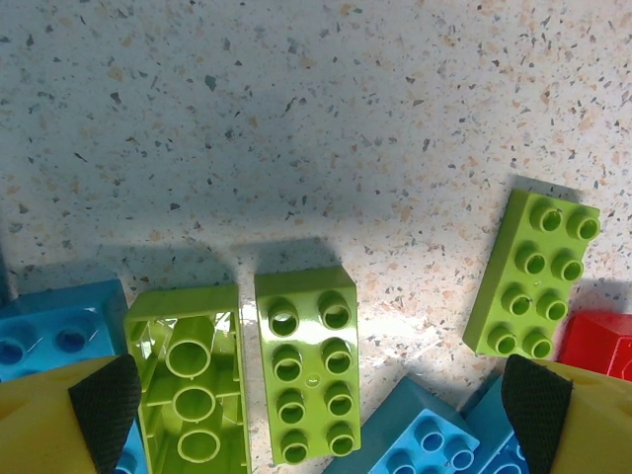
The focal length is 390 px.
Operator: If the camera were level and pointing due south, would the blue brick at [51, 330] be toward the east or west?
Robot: east
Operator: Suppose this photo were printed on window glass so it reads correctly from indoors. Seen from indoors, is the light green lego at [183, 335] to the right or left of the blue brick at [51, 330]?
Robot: right
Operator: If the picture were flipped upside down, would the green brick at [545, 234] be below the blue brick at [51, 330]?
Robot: yes
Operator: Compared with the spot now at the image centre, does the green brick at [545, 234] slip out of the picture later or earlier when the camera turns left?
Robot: earlier
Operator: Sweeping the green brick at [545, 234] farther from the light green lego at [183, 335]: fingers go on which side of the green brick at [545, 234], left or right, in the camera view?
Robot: left
